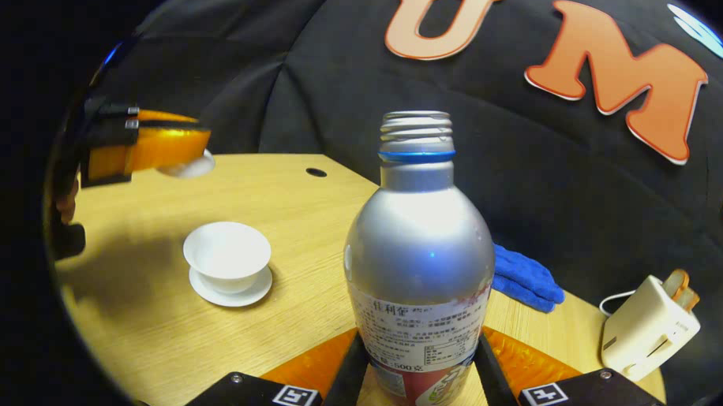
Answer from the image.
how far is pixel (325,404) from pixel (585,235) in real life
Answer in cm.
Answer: 48.4 cm
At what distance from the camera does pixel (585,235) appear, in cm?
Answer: 31.6 cm
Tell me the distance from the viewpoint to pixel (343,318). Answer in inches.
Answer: 8.3 in
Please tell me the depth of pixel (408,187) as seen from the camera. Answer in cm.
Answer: 8.1 cm
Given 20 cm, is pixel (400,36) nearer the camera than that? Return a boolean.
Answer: False
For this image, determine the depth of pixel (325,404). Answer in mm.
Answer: 62 mm
